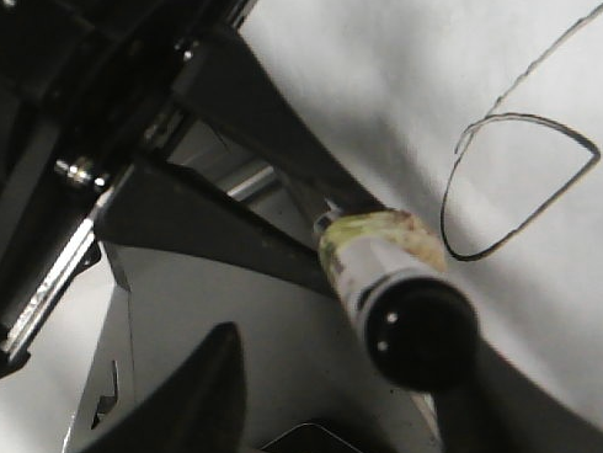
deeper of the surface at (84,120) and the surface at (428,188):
The surface at (428,188).
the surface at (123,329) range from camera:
52.0 cm.
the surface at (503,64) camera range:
21.6 cm.
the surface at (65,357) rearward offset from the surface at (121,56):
35.5 cm.
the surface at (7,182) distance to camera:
15.2 cm.
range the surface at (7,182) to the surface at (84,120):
2.4 cm.
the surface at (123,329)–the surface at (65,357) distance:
4.7 cm.
